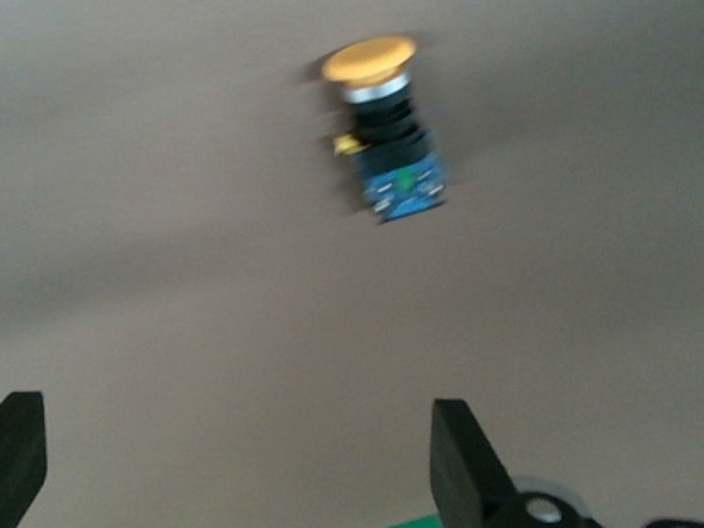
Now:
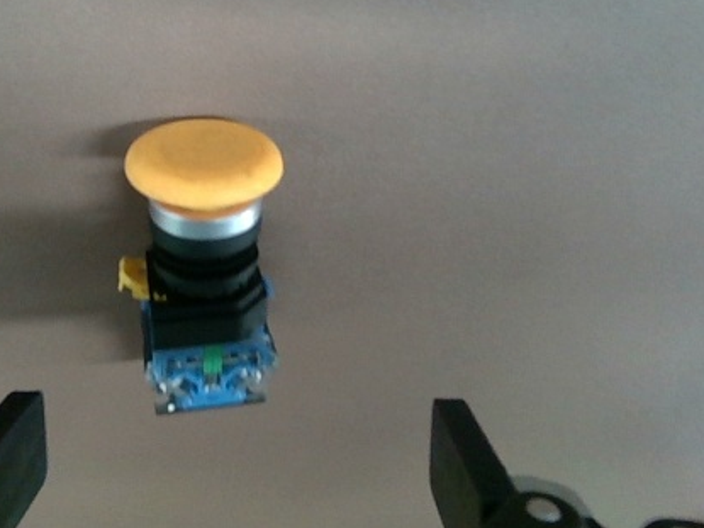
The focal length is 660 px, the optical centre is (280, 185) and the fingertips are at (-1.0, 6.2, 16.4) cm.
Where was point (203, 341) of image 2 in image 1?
[392, 167]
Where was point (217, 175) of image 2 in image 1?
[375, 58]
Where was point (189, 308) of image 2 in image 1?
[379, 147]
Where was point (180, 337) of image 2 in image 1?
[377, 166]
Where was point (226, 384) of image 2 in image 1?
[418, 196]
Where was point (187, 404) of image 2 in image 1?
[397, 214]
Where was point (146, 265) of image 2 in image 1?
[350, 132]
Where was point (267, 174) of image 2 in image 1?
[403, 50]
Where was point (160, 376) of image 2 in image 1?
[374, 197]
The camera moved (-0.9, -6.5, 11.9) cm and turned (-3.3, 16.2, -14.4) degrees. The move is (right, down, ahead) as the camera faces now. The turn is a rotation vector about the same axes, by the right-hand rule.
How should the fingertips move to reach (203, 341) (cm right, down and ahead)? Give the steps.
Match in image 1: (392, 167)
Lens distortion: small
Without the rotation = (392, 167) rotated by (3.3, -16.2, 14.4) degrees = (212, 134)
Shift in y = 134 - 341 = -207 px
Pixels from centre = 134 - 185 = -51 px
Depth = (focal length × move down - pixels from centre × move ahead) / shift = (660 × (-6.5) - (-51) × 11.9) / (-207) = (-4290 - (-606.9)) / (-207) = -3683.1 / (-207) = 17.8 cm
Right of the camera = (x - centre x) × depth / focal length = (203 - 280) × 17.8 / 660 = -2.1 cm
Down from the camera = (y - centre y) × depth / focal length = (341 - 185) × 17.8 / 660 = 4.2 cm
From the fingertips = (right, down, depth) - fingertips = (-2.1, 4.2, 17.8) - (-1.0, 6.2, 16.4) = (-1.1, -2.0, 1.4) cm
Between the fingers? no
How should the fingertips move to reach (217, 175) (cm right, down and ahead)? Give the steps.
Match in image 1: (375, 58)
Lens distortion: small
Without the rotation = (375, 58) rotated by (3.3, -16.2, 14.4) degrees = (223, 24)
Shift in y = 24 - 175 = -151 px
Pixels from centre = 24 - 185 = -161 px
Depth = (focal length × move down - pixels from centre × move ahead) / shift = (660 × (-6.5) - (-161) × 11.9) / (-151) = (-4290 - (-1915.9)) / (-151) = -2374.1 / (-151) = 15.7 cm
Right of the camera = (x - centre x) × depth / focal length = (217 - 280) × 15.7 / 660 = -1.5 cm
Down from the camera = (y - centre y) × depth / focal length = (175 - 185) × 15.7 / 660 = -0.2 cm
From the fingertips = (right, down, depth) - fingertips = (-1.5, -0.2, 15.7) - (-1.0, 6.2, 16.4) = (-0.5, -6.4, -0.7) cm
Between the fingers? no
